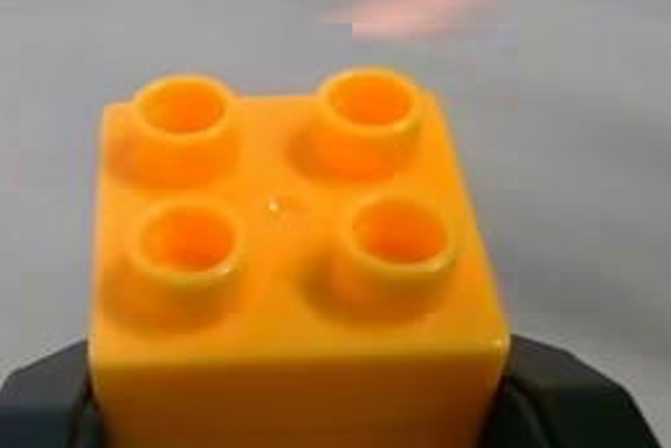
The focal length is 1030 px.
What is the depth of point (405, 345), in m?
0.077
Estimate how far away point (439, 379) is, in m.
0.079
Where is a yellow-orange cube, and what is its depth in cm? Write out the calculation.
Location: (299, 332)
Edges: (91, 332), (505, 324)
Span in the image = sqrt((505 - 91)^2 + (332 - 324)^2) = 414 px
Actual span ≈ 3.2 cm
Depth = focal length * actual span / span in the image = 1030 * 3.2 / 414 = 8.0 cm
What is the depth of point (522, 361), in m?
0.082
